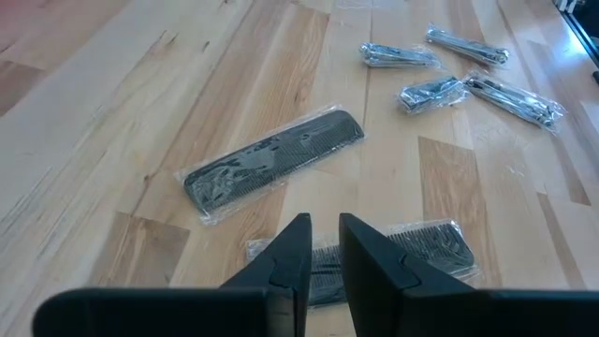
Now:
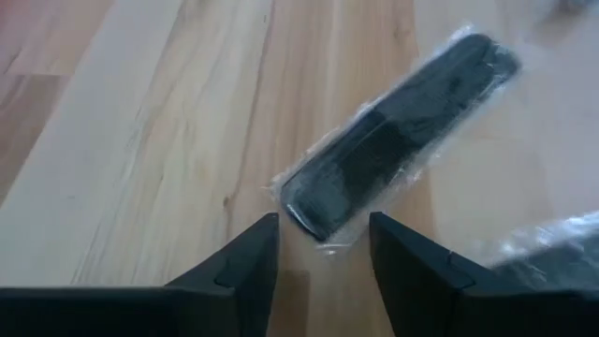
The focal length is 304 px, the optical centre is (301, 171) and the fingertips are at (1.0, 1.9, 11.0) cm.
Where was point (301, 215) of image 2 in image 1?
[195, 196]
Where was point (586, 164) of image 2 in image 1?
[382, 199]
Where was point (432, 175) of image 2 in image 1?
[289, 188]
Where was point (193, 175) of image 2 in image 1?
[128, 156]
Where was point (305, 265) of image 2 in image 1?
[189, 226]
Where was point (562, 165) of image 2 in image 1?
[369, 197]
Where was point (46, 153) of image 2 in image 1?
[15, 120]
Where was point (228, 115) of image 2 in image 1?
[165, 124]
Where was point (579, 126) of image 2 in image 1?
[386, 178]
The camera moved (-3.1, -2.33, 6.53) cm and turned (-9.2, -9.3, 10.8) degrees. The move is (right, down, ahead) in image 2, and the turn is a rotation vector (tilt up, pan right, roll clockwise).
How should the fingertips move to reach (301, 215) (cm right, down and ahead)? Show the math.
Same point in image 1: (195, 196)
Lens distortion: small
Without the rotation = (195, 196) rotated by (9.2, 9.3, -10.8) degrees = (250, 161)
Parallax in y = 161 - 215 = -54 px
Pixels from centre = 161 - 171 = -10 px
Depth = (focal length * move down - pixels from centre * move ahead) / parallax = (304 * (-2.33) - (-10) * 6.53) / (-54) = (-708.32 - (-65.3)) / (-54) = -643.02 / (-54) = 11.9 cm
Right of the camera = (x - centre x) * depth / focal length = (301 - 301) * 11.9 / 304 = 0.0 cm
Down from the camera = (y - centre y) * depth / focal length = (215 - 171) * 11.9 / 304 = 1.7 cm
From the fingertips = (right, down, depth) - fingertips = (0.0, 1.7, 11.9) - (1.0, 1.9, 11.0) = (-1.0, -0.2, 0.9) cm
Would the fingertips close on that exact spot? maybe
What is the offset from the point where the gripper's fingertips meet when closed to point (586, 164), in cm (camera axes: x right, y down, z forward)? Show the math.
Same point in image 1: (382, 199)
Lens distortion: small
Without the rotation = (382, 199) rotated by (9.2, 9.3, -10.8) degrees = (437, 129)
Parallax in x = 437 - 586 = -149 px
Pixels from centre = 437 - 301 = 136 px
Depth = (focal length * move right - pixels from centre * move ahead) / parallax = (304 * (-3.1) - 136 * 6.53) / (-149) = (-942.4 - 888.08) / (-149) = -1830.48 / (-149) = 12.3 cm
Right of the camera ~ 11.7 cm
Down from the camera ~ -0.3 cm
From the fingertips = (right, down, depth) - fingertips = (11.7, -0.3, 12.3) - (1.0, 1.9, 11.0) = (10.7, -2.2, 1.3) cm
Would the fingertips close on that exact spot? no
